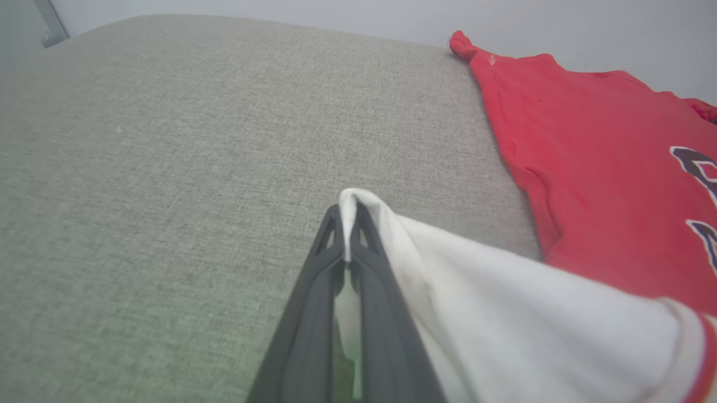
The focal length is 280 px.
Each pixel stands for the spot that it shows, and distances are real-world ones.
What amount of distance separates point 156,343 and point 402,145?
144mm

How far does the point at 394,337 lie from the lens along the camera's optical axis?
2.29 inches

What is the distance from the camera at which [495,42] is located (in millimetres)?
449

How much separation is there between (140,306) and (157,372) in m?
0.024

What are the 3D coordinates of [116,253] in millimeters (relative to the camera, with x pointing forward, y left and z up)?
(105, 97, -25)

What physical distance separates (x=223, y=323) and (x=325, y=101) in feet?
0.477

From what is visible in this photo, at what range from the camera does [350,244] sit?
8.0 centimetres

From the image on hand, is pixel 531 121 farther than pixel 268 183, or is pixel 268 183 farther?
pixel 531 121

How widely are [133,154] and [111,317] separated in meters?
0.086

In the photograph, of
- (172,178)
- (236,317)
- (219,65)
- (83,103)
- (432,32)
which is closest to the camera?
(236,317)

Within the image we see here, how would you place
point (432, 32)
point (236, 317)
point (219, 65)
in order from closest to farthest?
point (236, 317) → point (219, 65) → point (432, 32)

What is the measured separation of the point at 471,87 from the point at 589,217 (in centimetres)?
13.7

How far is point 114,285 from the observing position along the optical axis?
0.098 meters

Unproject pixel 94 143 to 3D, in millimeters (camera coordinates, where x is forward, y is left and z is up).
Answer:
(142, 145, 27)

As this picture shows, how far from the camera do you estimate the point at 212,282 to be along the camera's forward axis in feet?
0.335

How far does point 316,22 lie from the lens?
46.6 centimetres

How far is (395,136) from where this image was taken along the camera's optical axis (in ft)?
0.549

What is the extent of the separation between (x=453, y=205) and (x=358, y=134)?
7.0 centimetres

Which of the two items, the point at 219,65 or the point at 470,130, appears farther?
the point at 219,65

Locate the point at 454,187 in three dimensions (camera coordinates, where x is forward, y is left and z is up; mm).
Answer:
(145, -50, 2)

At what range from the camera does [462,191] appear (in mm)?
144

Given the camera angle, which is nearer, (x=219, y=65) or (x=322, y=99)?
(x=322, y=99)

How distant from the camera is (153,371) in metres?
0.083
